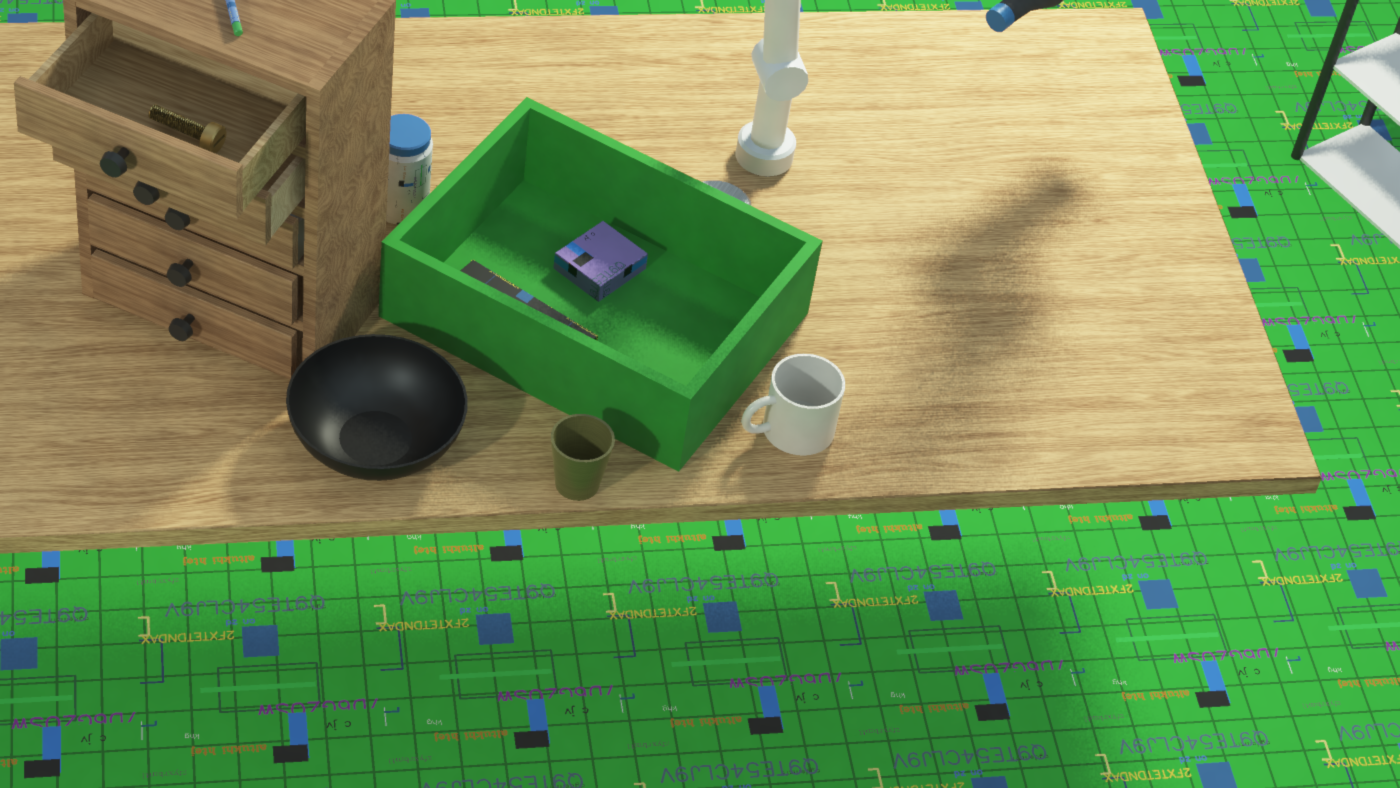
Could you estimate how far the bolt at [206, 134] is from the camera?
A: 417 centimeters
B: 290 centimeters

B: 290 centimeters

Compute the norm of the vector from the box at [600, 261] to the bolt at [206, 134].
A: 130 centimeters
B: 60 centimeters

B: 60 centimeters

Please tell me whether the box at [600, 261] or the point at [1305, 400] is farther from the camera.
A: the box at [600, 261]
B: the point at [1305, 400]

B: the point at [1305, 400]

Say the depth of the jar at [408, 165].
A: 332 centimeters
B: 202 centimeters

A: 332 centimeters

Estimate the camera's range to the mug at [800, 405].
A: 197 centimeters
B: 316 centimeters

B: 316 centimeters

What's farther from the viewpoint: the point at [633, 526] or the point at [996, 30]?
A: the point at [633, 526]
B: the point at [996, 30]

A: the point at [633, 526]

